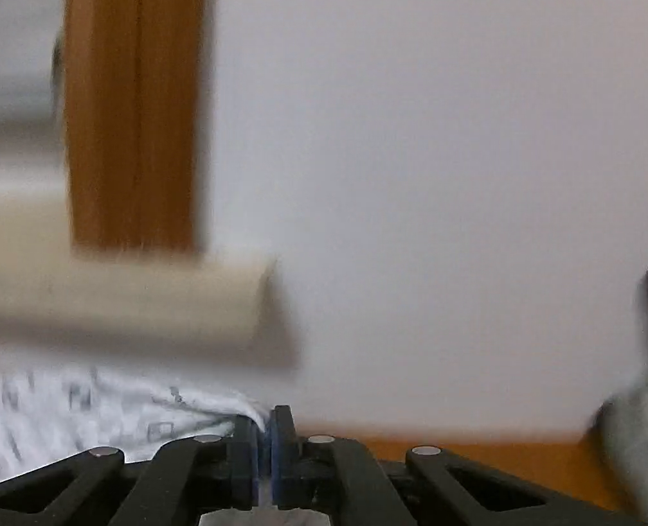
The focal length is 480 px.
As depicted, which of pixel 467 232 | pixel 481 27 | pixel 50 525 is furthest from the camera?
pixel 467 232

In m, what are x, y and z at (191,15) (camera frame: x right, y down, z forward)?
(-0.064, -0.130, 0.219)

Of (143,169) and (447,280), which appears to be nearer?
(143,169)

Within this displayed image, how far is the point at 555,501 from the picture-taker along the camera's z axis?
0.219ft

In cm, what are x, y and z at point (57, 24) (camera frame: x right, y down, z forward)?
(-18.4, -17.7, 27.6)

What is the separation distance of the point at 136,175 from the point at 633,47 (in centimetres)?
32.2

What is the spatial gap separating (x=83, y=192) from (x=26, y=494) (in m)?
0.21

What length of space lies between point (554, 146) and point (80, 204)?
0.28 meters

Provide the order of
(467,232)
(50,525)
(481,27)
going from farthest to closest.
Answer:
(467,232) > (481,27) > (50,525)

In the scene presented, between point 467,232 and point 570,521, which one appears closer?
point 570,521

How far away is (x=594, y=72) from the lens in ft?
0.82

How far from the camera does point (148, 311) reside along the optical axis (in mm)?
247

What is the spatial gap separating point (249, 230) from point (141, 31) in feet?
0.42

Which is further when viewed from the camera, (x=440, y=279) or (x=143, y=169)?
(x=440, y=279)

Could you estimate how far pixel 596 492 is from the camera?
253 mm

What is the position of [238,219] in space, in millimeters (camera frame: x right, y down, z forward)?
(-48, -25, 268)

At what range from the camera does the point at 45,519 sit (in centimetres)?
5.4

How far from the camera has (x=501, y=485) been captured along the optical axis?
0.08 m

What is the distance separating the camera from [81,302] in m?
0.24

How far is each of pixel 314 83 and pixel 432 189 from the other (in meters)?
0.09

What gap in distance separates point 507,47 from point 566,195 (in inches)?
3.92

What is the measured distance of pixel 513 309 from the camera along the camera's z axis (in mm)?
305

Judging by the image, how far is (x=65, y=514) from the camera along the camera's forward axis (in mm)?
57
